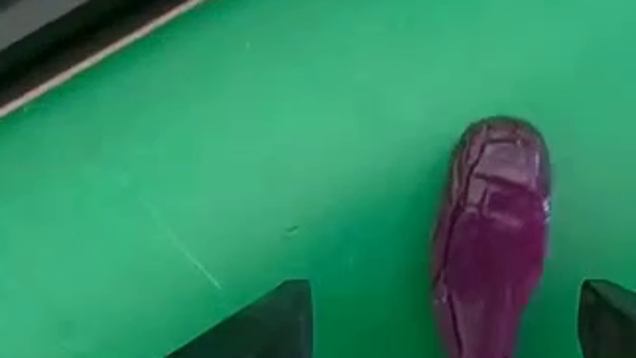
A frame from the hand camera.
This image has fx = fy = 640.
dist the surface at [357, 325] to the surface at [353, 205] (m):
0.025
distance the surface at [227, 130] to the surface at [388, 256] (m):
0.043
distance from camera to the surface at [353, 205] (m):
0.133
